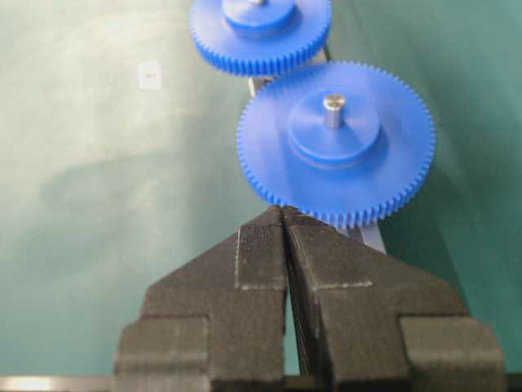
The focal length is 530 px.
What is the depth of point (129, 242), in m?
0.36
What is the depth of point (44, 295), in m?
0.35
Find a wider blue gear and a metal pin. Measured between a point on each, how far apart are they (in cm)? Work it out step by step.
Wider blue gear: at (348, 175), depth ≈ 31.5 cm
Metal pin: at (334, 102), depth ≈ 31.0 cm
Offset in the image plane ≈ 4.4 cm
Depth offset = 31.5 - 31.0 = 0.5 cm
Straight-line distance = √(offset in the image plane² + depth offset²) = √(4.4² + 0.5²) = 4.4 cm
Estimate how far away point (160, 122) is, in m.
0.42
